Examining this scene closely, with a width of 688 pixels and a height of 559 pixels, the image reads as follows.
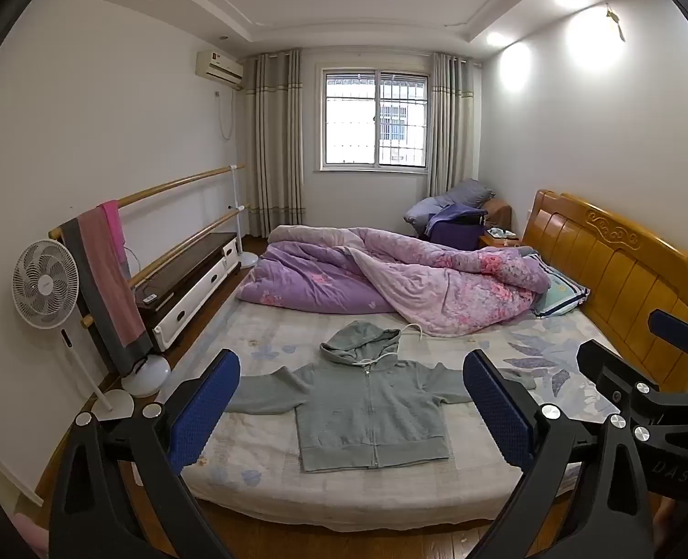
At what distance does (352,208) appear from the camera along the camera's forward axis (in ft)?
11.55

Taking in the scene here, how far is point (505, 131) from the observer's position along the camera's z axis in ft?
7.62

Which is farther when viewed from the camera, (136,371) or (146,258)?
(146,258)

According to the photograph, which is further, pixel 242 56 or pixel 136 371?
pixel 242 56

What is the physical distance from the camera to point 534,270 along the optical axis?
1169 mm

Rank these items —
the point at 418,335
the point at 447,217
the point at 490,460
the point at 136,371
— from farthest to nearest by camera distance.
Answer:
1. the point at 447,217
2. the point at 136,371
3. the point at 418,335
4. the point at 490,460

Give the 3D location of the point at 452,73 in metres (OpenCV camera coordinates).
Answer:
(1.321, -2.529, 2.566)

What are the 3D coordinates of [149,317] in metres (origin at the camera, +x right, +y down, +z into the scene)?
(-1.268, 0.253, 1.496)

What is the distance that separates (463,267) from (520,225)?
4.737 feet

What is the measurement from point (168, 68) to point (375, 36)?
2.21 m

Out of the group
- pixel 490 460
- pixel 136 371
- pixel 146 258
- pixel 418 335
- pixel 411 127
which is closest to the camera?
pixel 490 460

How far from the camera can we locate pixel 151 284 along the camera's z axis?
1.73 metres

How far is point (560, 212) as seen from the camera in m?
1.49

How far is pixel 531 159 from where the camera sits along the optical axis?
1927 mm

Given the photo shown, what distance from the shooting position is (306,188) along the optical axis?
349.9cm

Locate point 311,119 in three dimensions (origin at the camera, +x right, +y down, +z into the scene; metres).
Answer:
(-0.432, -2.037, 3.156)

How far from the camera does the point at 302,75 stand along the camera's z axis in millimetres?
2869

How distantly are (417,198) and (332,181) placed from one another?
1109 mm

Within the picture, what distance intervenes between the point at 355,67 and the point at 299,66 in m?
0.71

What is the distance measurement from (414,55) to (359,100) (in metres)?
0.98

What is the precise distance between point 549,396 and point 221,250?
2674mm

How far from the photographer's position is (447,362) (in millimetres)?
1016

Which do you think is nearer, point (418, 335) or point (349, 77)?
point (418, 335)
